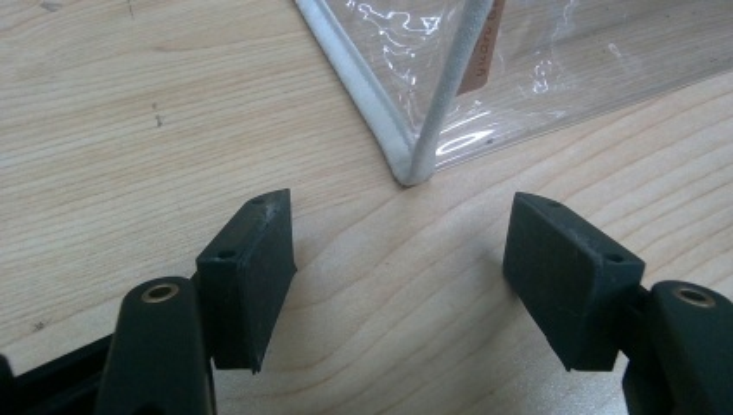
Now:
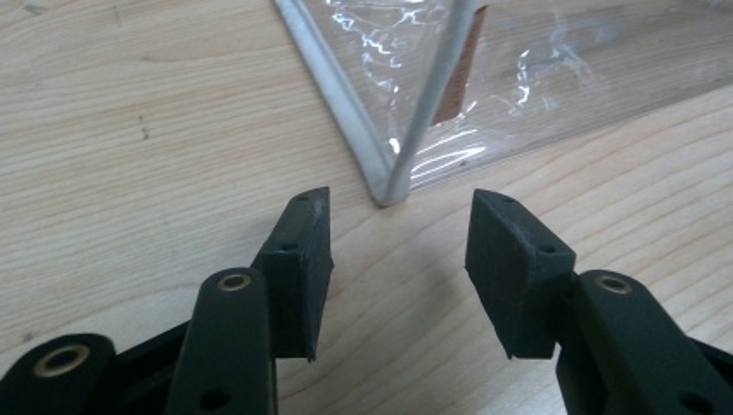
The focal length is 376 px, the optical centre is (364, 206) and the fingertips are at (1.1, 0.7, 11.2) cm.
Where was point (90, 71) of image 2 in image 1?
[104, 63]
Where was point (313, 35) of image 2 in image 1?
[328, 19]
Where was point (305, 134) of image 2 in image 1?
[322, 116]
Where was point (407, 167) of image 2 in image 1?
[431, 144]
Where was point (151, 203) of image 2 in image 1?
[164, 188]
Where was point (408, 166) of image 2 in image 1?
[432, 143]
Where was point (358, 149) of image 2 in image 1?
[378, 130]
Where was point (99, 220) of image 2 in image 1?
[112, 207]
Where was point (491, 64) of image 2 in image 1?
[513, 43]
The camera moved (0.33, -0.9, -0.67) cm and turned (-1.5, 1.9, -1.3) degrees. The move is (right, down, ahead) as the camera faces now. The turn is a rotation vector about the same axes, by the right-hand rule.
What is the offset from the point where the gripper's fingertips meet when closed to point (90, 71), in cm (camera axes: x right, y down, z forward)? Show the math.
Same point in image 1: (104, 63)
Lens distortion: small
Without the rotation = (104, 63) rotated by (1.5, -1.9, 1.3) degrees = (86, 42)
Parallax in y = 42 - 71 = -29 px
Pixels from centre = 42 - 206 = -164 px
Depth = (focal length * move down - pixels from centre * move ahead) / parallax = (376 * (-0.9) - (-164) * (-0.67)) / (-29) = (-338.4 - 109.88) / (-29) = -448.28 / (-29) = 15.5 cm
Right of the camera ~ -11.5 cm
Down from the camera ~ -5.6 cm
From the fingertips = (right, down, depth) - fingertips = (-11.5, -5.6, 15.5) - (1.1, 0.7, 11.2) = (-12.6, -6.3, 4.3) cm
If I closed now, would that point be between the fingertips? no
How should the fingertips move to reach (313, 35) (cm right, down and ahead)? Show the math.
Same point in image 1: (328, 19)
Lens distortion: small
Without the rotation = (328, 19) rotated by (1.5, -1.9, 1.3) degrees = (319, 5)
Parallax in y = 5 - 35 = -30 px
Pixels from centre = 5 - 206 = -201 px
Depth = (focal length * move down - pixels from centre * move ahead) / parallax = (376 * (-0.9) - (-201) * (-0.67)) / (-30) = (-338.4 - 134.67) / (-30) = -473.07 / (-30) = 15.8 cm
Right of the camera = (x - centre x) * depth / focal length = (313 - 364) * 15.8 / 376 = -2.1 cm
Down from the camera = (y - centre y) * depth / focal length = (35 - 206) * 15.8 / 376 = -7.2 cm
From the fingertips = (right, down, depth) - fingertips = (-2.1, -7.2, 15.8) - (1.1, 0.7, 11.2) = (-3.2, -7.9, 4.6) cm
If I closed now, would that point be between the fingertips? no
